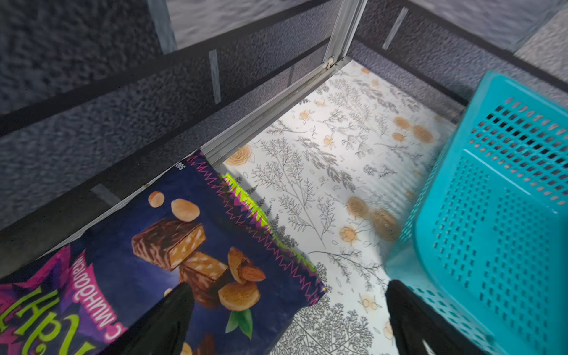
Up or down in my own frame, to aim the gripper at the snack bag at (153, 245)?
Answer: down
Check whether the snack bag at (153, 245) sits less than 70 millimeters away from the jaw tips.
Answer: no
